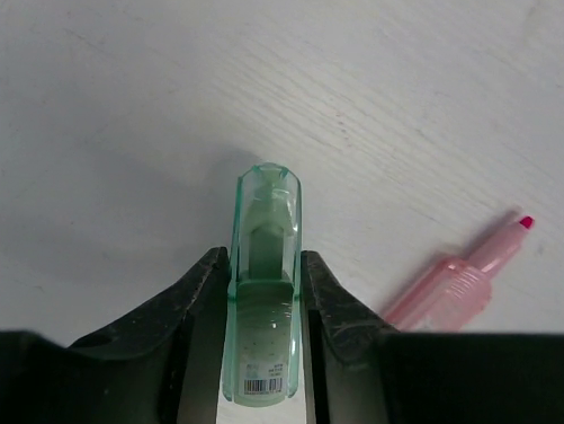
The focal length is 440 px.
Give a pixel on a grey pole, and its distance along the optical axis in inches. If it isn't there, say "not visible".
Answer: not visible
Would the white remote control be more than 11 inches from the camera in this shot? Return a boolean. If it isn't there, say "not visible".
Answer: not visible
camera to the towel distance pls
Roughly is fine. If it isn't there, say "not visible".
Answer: not visible
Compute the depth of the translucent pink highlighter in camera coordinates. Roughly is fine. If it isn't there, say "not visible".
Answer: 7 inches
